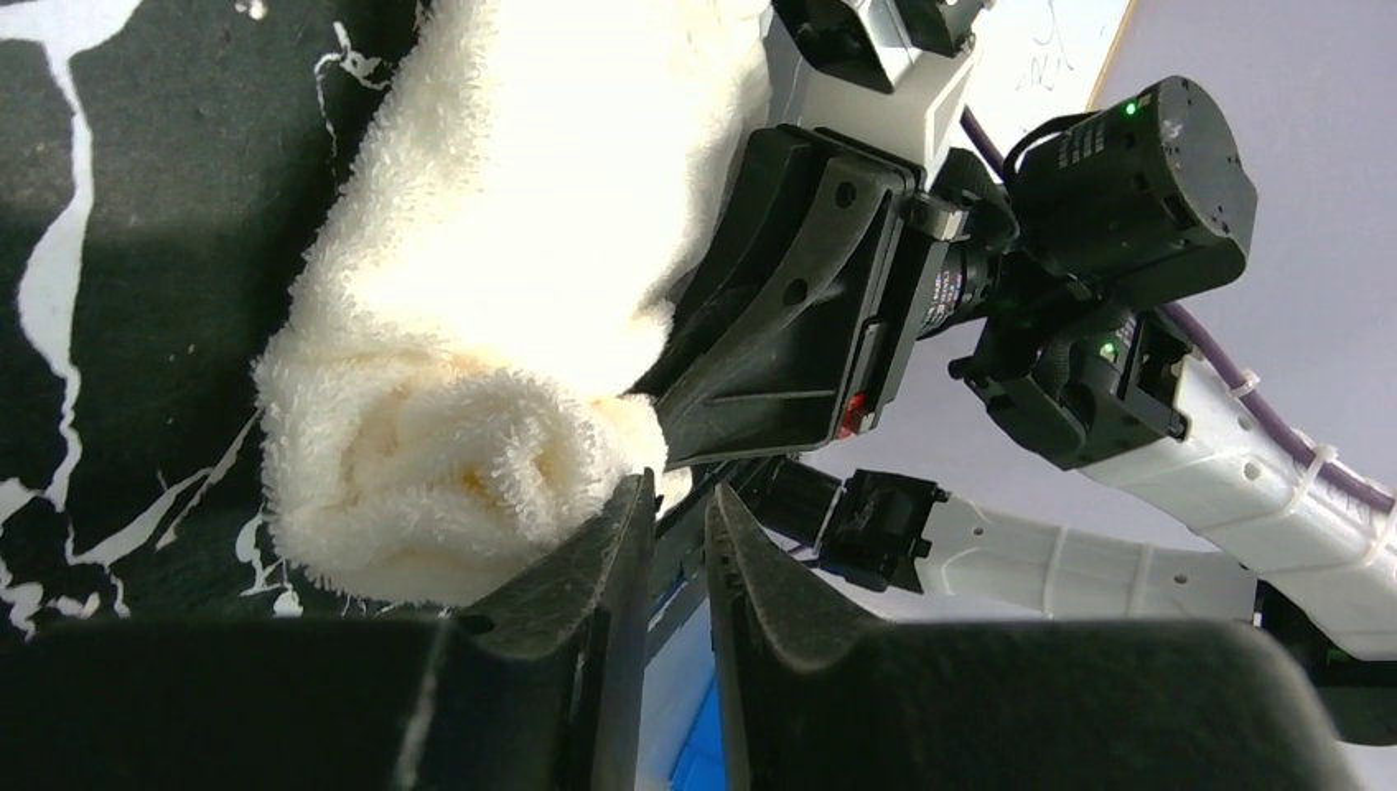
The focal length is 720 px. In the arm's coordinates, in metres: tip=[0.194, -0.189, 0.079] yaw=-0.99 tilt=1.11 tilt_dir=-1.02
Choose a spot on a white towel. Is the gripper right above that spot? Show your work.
White towel: pixel (521, 221)
Where the gripper would land: (431, 387)
Gap right in the image ≈ 0.026 m
Gap up in the image ≈ 0.036 m
Image right, in the arm's axes = (cos(yaw), sin(yaw)) = (cos(-0.99), sin(-0.99)) = (0.549, -0.836)
Image up, in the arm's axes = (-sin(yaw), cos(yaw)) = (0.836, 0.549)
Move = gap right × image right + gap up × image up = 0.026 × (0.549, -0.836) + 0.036 × (0.836, 0.549) = (0.044, -0.002) m
Target = tip + move = (0.194, -0.189) + (0.044, -0.002) = (0.238, -0.191) m
Length of the move = √(0.044² + (-0.002)²) = 0.044 m
Lined up (within 0.02 m)? 0.044 ≥ 0.02, so no
